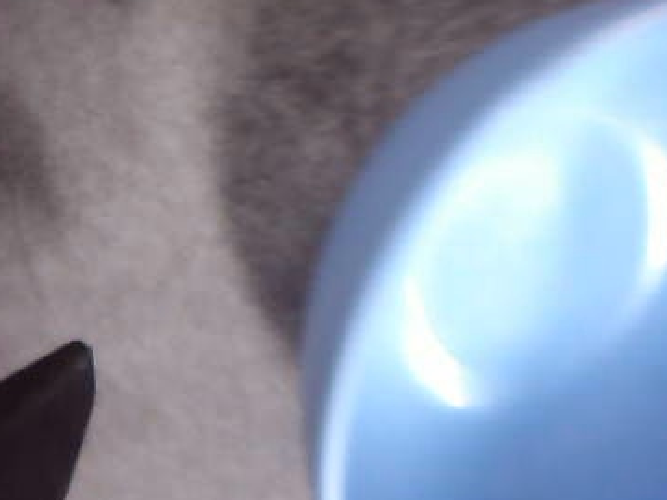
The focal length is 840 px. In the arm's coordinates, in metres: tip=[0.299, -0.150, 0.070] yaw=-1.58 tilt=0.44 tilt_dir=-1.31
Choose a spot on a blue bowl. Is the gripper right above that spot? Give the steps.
Blue bowl: pixel (651, 175)
Spot straight below the gripper: (307, 250)
Error right in the picture ≈ 0.077 m
Error up in the picture ≈ 0.009 m
Picture right, in the arm's axes = (cos(yaw), sin(yaw)) = (cos(-1.58), sin(-1.58)) = (-0.009, -1.000)
Picture up, in the arm's axes = (-sin(yaw), cos(yaw)) = (1.000, -0.009)
Move = error right · picture right + error up · picture up = 0.077 · (-0.009, -1.000) + 0.009 · (1.000, -0.009) = (0.008, -0.077) m
Target = tip + move = (0.299, -0.150) + (0.008, -0.077) = (0.307, -0.227) m
Distance to move = √(0.008² + (-0.077)²) = 0.077 m
Lined up (within 0.02 m)? 0.077 ≥ 0.02, so no
